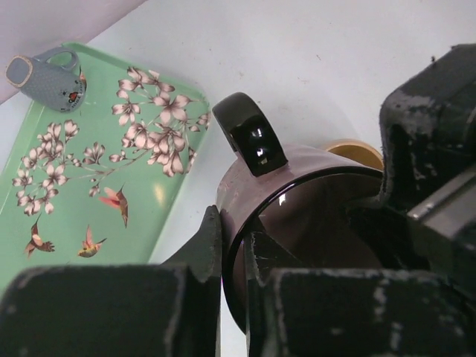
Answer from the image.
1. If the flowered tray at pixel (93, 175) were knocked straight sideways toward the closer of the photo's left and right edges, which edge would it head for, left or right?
Left
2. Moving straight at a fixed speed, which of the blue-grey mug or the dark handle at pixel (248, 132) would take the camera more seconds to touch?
The blue-grey mug
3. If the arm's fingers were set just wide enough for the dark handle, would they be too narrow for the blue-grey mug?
Yes
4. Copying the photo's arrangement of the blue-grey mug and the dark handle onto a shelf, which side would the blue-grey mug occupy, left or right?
Left
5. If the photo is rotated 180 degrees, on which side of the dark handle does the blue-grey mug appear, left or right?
Right
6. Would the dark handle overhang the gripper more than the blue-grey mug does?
No
